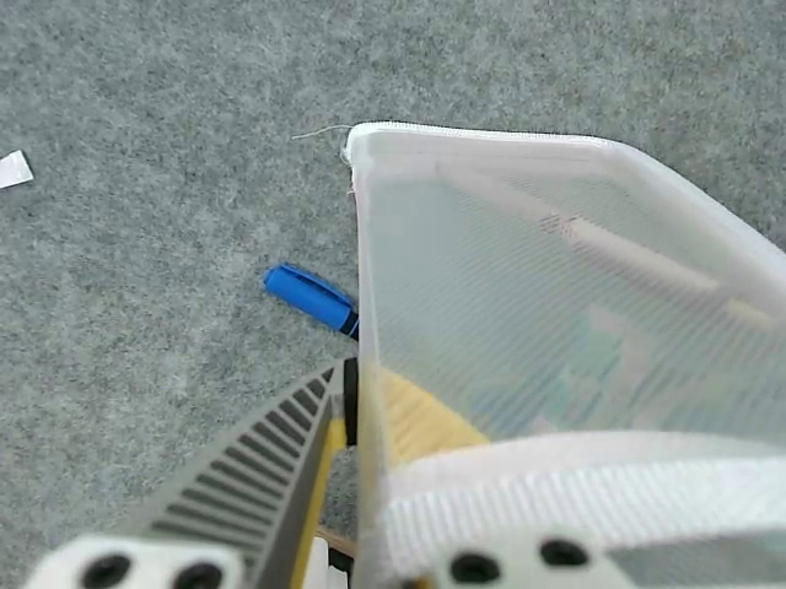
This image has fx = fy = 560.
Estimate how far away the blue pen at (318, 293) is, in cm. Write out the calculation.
Physical span ≈ 1.6 cm
Edges: (307, 313), (325, 281)
Span in the image = sqrt((325 - 307)^2 + (313 - 281)^2) = 37 px
Depth = focal length * physical span / span in the image = 560 * 1.6 / 37 = 24.2 cm
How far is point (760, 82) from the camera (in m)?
0.22
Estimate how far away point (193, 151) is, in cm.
23.3
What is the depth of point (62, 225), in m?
0.23
